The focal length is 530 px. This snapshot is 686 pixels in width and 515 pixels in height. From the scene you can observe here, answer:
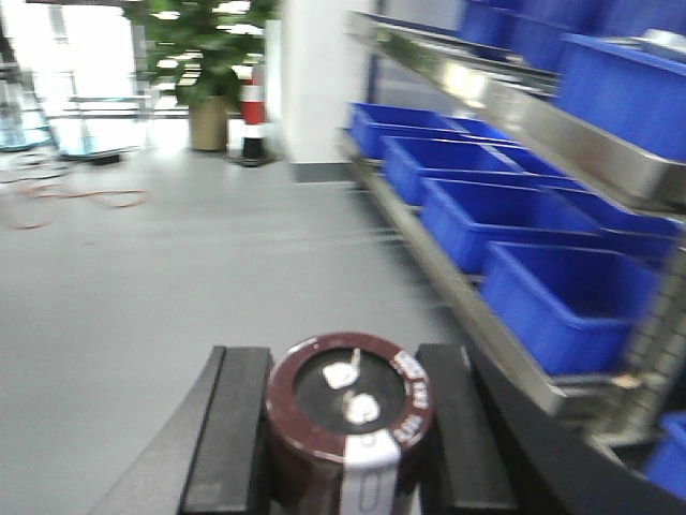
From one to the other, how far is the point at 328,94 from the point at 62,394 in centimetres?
216.9

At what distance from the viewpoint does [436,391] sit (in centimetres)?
10.6

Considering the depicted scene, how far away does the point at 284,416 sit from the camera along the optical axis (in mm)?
92

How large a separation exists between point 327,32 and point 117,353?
201.5cm

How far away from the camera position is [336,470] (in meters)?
0.075

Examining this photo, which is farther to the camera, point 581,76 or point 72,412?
point 72,412

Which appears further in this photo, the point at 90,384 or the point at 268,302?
the point at 268,302

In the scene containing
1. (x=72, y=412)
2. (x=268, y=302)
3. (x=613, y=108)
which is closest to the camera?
(x=613, y=108)

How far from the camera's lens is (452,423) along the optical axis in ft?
0.301

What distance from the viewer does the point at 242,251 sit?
2295 mm

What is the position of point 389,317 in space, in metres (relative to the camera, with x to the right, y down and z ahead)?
(0.189, 0.310, 2.122)

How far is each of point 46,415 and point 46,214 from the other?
1.265m

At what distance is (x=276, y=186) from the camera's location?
9.970ft

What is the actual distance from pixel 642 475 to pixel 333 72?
8.182ft

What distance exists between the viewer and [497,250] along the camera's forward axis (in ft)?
4.599

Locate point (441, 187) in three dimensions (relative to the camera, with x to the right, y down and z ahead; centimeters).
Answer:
(34.6, -18.5, 186.1)

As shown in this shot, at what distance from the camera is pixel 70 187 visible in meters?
2.795

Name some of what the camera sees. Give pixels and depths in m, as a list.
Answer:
- dark brown capacitor [348,412]: 0.087 m
